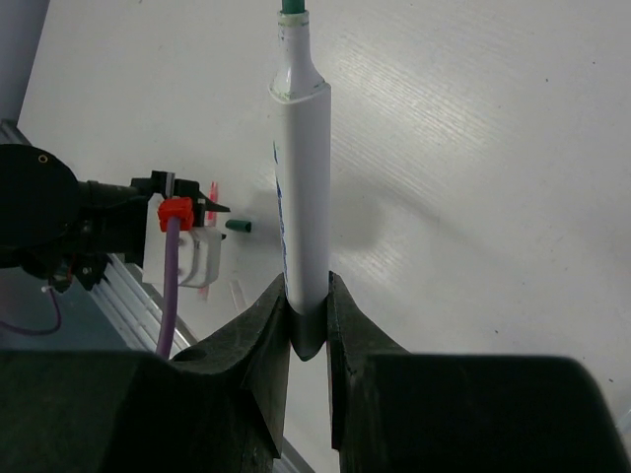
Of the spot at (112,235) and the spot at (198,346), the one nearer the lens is the spot at (198,346).
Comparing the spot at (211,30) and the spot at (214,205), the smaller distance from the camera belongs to the spot at (214,205).
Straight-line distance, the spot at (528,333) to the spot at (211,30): 462 mm.
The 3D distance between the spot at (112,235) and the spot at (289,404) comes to 258 mm.
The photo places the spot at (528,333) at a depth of 305 mm.
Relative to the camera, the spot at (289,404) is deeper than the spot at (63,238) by 147 mm.
